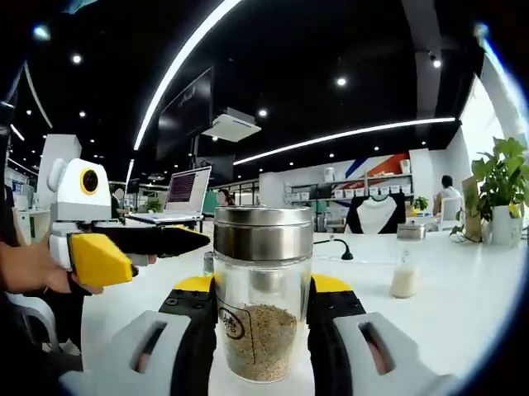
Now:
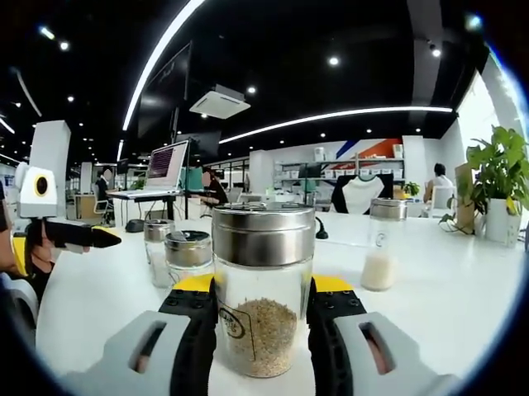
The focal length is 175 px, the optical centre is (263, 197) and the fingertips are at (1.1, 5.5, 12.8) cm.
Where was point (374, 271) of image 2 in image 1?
[402, 282]
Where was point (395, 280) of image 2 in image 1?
[417, 288]
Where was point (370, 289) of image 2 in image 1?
[398, 297]
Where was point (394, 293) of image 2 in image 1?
[414, 299]
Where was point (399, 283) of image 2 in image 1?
[419, 291]
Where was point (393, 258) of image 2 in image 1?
[415, 269]
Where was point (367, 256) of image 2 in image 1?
[395, 271]
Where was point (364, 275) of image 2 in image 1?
[393, 285]
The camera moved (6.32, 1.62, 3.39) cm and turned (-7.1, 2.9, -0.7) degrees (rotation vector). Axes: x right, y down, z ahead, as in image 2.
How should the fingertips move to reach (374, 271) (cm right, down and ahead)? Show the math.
In image 1: (402, 282)
Lens distortion: too large to triangulate
Depth by eye: about 17.6 cm
Right of the camera: about 14.4 cm
Down from the camera: about 9.5 cm
From the fingertips = (right, down, depth) - fingertips = (14.4, 9.5, 17.6) - (1.1, 5.5, 12.8) = (13.3, 4.0, 4.8) cm
Is that point where the fingertips would close? no
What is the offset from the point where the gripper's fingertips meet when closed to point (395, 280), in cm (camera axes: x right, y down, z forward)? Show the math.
In image 1: (417, 288)
Lens distortion: too large to triangulate
Depth by eye: about 18.4 cm
Right of the camera: about 19.9 cm
Down from the camera: about 12.4 cm
From the fingertips = (right, down, depth) - fingertips = (19.9, 12.4, 18.4) - (1.1, 5.5, 12.8) = (18.8, 6.9, 5.6) cm
Is that point where the fingertips would close? no
